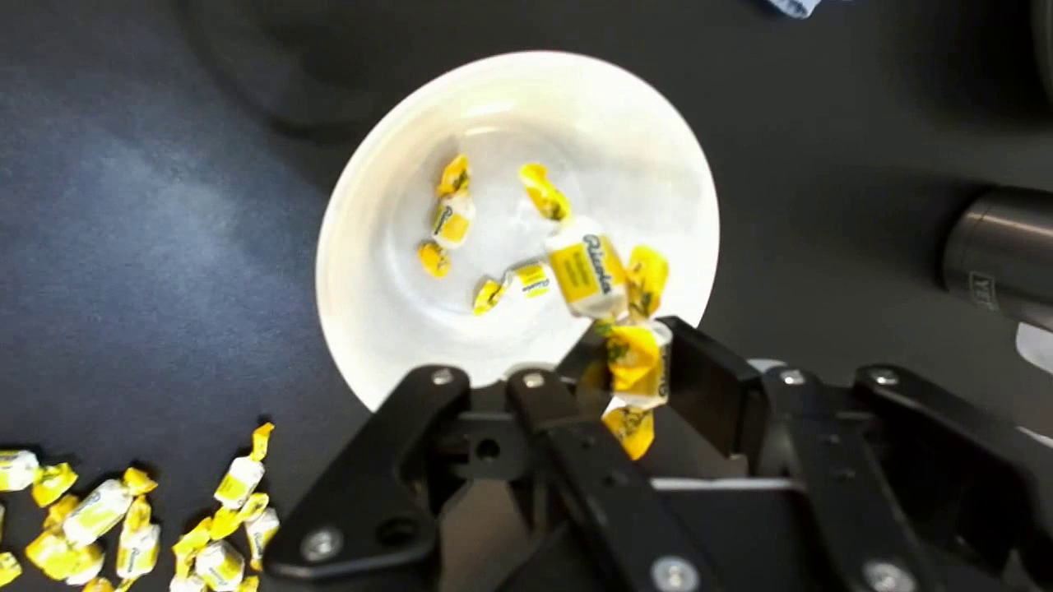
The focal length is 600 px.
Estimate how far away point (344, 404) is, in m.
0.308
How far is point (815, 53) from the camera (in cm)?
33.5
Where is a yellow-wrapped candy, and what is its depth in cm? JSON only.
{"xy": [9, 564], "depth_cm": 27.1}
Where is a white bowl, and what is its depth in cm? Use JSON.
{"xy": [546, 108], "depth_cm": 25.4}
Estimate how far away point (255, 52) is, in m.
0.242
